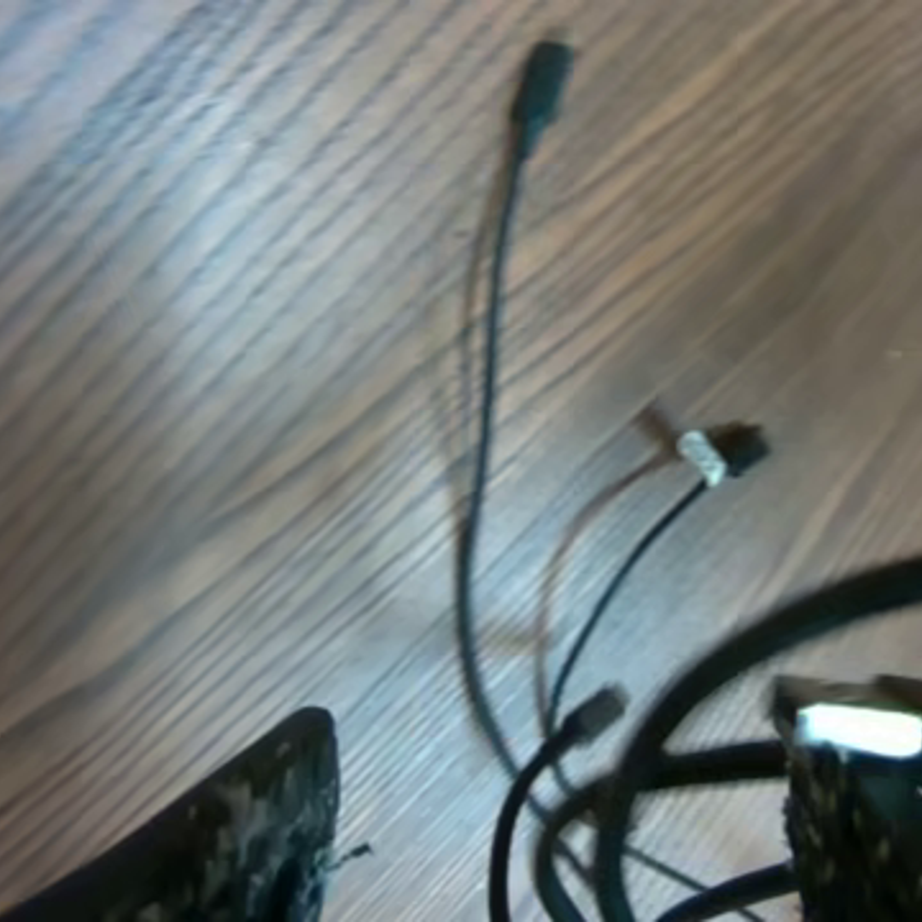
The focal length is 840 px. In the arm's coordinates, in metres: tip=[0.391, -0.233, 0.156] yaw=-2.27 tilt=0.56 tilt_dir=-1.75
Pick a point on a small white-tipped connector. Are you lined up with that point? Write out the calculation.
Small white-tipped connector: at (708, 457)
Where the gripper would land: (294, 483)
Gap right in the picture ≈ 0.144 m
Gap up in the picture ≈ -0.003 m
Picture right, in the arm's axes = (cos(yaw), sin(yaw)) = (cos(-2.27), sin(-2.27)) = (-0.644, -0.765)
Picture up, in the arm's axes = (-sin(yaw), cos(yaw)) = (0.765, -0.644)
Move = gap right · picture right + gap up · picture up = 0.144 · (-0.644, -0.765) + (-0.003) · (0.765, -0.644) = (-0.095, -0.108) m
Goal = tip + move = (0.391, -0.233) + (-0.095, -0.108) = (0.296, -0.341) m
Distance to move = √((-0.095)² + (-0.108)²) = 0.144 m
Lined up (within 0.02 m)? 0.144 ≥ 0.02, so no
